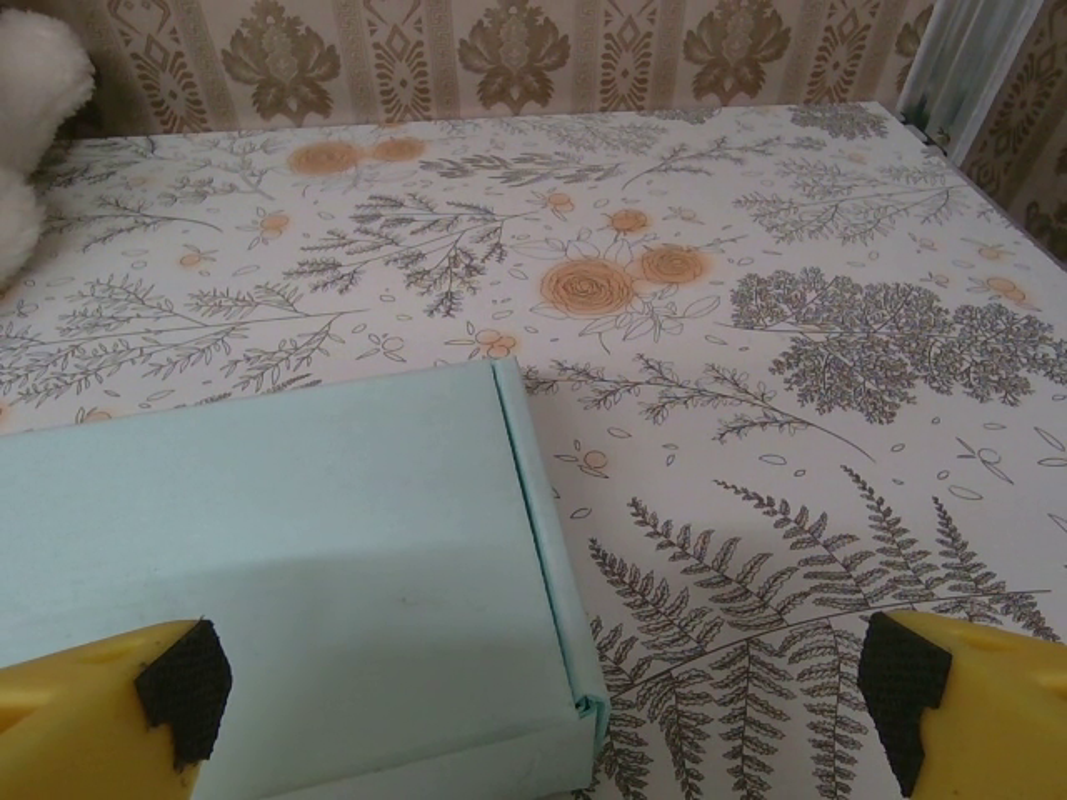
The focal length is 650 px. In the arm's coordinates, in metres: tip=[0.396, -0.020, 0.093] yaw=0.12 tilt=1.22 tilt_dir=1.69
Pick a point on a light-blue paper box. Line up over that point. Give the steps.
Light-blue paper box: pixel (360, 529)
Going straight down, the gripper lands at: (547, 734)
Gap right in the image: about -0.042 m
Gap up in the image: about 0.043 m
Image right, in the arm's axes = (cos(yaw), sin(yaw)) = (cos(0.12), sin(0.12)) = (0.993, 0.120)
Image up, in the arm's axes = (-sin(yaw), cos(yaw)) = (-0.120, 0.993)
Move = gap right * image right + gap up * image up = -0.042 * (0.993, 0.120) + 0.043 * (-0.120, 0.993) = (-0.047, 0.038) m
Goal = tip + move = (0.396, -0.020) + (-0.047, 0.038) = (0.349, 0.018) m
Length of the move = sqrt((-0.047)^2 + 0.038^2) = 0.060 m
Lined up already (within 0.02 m)? 0.060 >= 0.02, so no
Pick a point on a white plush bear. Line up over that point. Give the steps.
White plush bear: pixel (45, 67)
Going straight down, the gripper lands at: (547, 734)
Gap right in the image: about -0.247 m
Gap up in the image: about 0.313 m
Image right, in the arm's axes = (cos(yaw), sin(yaw)) = (cos(0.12), sin(0.12)) = (0.993, 0.120)
Image up, in the arm's axes = (-sin(yaw), cos(yaw)) = (-0.120, 0.993)
Move = gap right * image right + gap up * image up = -0.247 * (0.993, 0.120) + 0.313 * (-0.120, 0.993) = (-0.283, 0.281) m
Goal = tip + move = (0.396, -0.020) + (-0.283, 0.281) = (0.113, 0.261) m
Length of the move = sqrt((-0.283)^2 + 0.281^2) = 0.399 m
Lined up already (within 0.02 m)? 0.399 >= 0.02, so no
